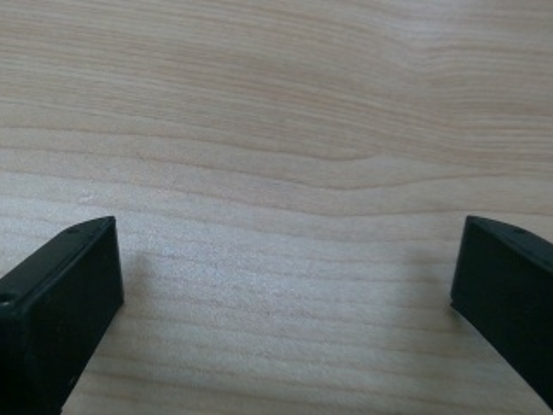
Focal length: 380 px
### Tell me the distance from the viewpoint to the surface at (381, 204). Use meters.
about 0.121 m

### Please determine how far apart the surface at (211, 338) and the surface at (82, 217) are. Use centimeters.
about 5.3 cm

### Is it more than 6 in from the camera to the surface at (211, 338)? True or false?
false

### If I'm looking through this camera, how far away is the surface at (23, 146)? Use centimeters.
about 11.5 cm

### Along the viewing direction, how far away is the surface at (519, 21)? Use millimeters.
about 156 mm

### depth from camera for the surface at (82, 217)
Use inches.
about 4.3 in

